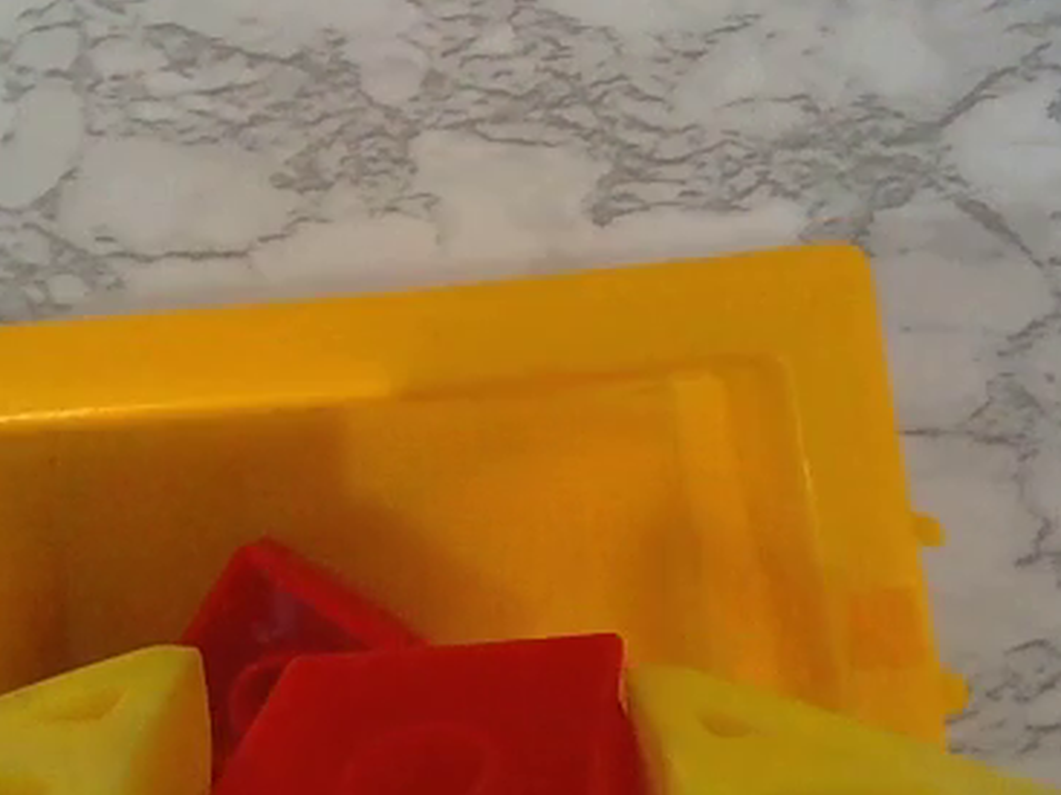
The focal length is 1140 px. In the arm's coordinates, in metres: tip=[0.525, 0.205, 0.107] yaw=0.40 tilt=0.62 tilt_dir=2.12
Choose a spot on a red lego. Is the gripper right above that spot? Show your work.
Red lego: pixel (437, 761)
Where the gripper would land: (414, 717)
Gap right in the image ≈ 0.002 m
Gap up in the image ≈ -0.002 m
Image right, in the arm's axes = (cos(yaw), sin(yaw)) = (cos(0.40), sin(0.40)) = (0.921, 0.389)
Image up, in the arm's axes = (-sin(yaw), cos(yaw)) = (-0.389, 0.921)
Move = gap right × image right + gap up × image up = 0.002 × (0.921, 0.389) + (-0.002) × (-0.389, 0.921) = (0.003, -0.001) m
Target = tip + move = (0.525, 0.205) + (0.003, -0.001) = (0.528, 0.204) m
Length of the move = √(0.003² + (-0.001)²) = 0.003 m
Lined up (within 0.02 m)? 0.003 < 0.02, so yes
